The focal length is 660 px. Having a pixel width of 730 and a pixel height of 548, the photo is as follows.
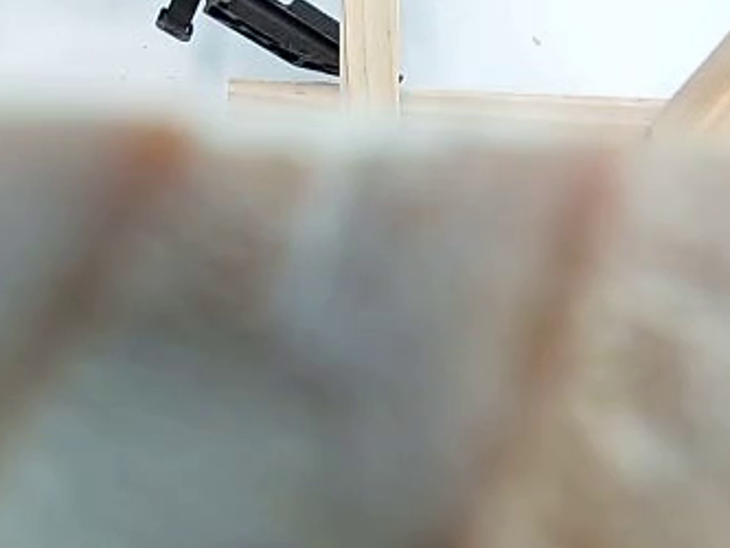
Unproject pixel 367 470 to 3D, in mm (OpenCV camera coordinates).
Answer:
(0, 34, 111)

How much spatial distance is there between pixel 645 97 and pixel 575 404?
0.723ft

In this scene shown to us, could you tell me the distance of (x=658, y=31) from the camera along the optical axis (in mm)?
316

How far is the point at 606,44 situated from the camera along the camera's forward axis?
1.016ft

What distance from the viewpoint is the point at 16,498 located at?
105 millimetres

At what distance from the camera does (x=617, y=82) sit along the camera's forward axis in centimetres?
30.4

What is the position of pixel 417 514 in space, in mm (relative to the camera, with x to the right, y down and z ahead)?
(9, 39, 106)

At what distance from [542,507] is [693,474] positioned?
29mm

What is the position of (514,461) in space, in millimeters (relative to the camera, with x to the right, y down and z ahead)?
(26, 33, 115)

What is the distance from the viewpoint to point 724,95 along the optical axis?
230mm

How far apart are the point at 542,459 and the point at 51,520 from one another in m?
0.083

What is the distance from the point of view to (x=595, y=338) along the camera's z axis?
0.453ft

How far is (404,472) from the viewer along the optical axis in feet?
0.366

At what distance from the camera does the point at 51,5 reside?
0.934 ft

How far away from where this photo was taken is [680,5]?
32.2cm
